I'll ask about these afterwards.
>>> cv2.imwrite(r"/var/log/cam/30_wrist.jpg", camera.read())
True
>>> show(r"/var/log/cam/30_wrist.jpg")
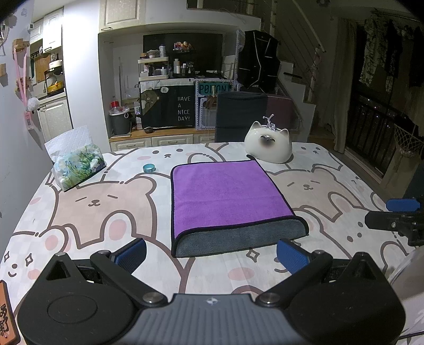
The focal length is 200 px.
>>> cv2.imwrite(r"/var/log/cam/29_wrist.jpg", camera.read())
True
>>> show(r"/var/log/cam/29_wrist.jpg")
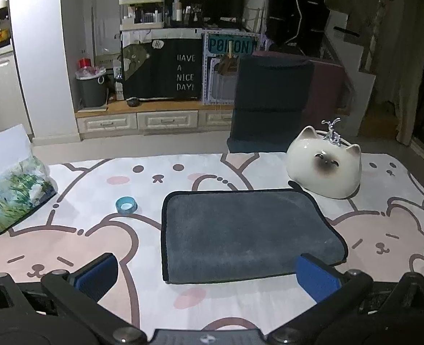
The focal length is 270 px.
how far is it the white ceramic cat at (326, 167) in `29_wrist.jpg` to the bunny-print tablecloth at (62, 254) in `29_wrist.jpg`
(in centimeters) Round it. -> around 52 centimeters
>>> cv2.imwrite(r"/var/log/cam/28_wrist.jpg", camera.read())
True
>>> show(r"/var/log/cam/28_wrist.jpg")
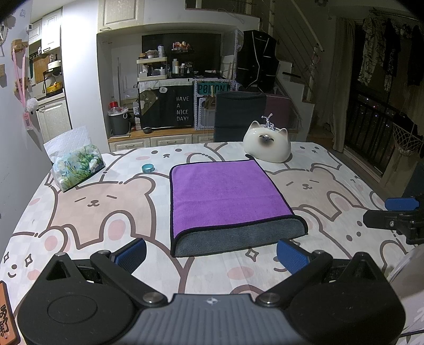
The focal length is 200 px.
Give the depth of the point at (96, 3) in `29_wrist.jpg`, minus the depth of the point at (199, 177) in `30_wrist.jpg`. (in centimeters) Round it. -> 126 centimeters
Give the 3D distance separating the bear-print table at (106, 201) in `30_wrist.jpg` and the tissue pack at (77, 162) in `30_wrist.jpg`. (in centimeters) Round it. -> around 19 centimeters
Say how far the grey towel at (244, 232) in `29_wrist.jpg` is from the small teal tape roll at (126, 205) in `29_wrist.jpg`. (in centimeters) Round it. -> around 22 centimeters
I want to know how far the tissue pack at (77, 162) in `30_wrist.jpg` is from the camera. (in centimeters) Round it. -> around 51 centimeters
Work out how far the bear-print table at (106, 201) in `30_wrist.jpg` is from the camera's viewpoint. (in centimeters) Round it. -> around 47 centimeters
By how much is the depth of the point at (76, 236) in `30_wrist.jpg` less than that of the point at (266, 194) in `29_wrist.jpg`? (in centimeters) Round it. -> 15 centimeters
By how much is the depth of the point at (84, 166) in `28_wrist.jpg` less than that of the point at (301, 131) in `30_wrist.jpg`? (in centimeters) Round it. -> 190 centimeters
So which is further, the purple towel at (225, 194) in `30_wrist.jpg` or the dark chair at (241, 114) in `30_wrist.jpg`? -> the dark chair
